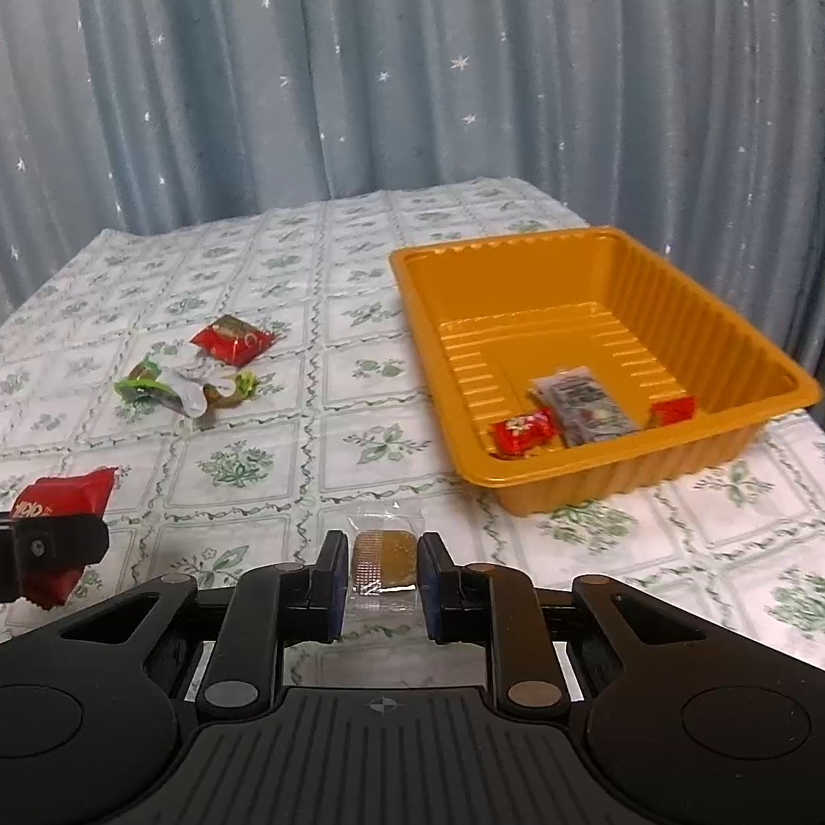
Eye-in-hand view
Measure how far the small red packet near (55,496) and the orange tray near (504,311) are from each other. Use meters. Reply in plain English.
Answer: The small red packet near (55,496) and the orange tray near (504,311) sit about 0.375 m from each other.
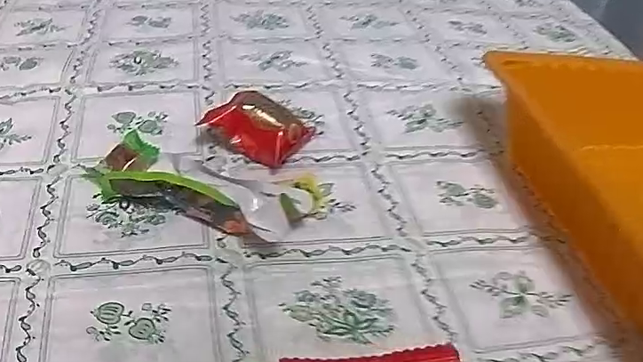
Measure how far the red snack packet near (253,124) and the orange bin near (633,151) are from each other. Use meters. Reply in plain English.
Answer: The red snack packet near (253,124) and the orange bin near (633,151) sit about 0.296 m from each other.
